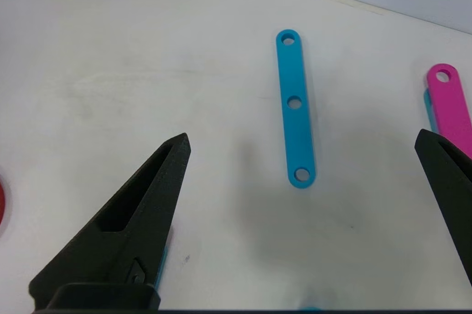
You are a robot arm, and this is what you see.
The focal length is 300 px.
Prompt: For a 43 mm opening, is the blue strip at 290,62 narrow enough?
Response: Yes.

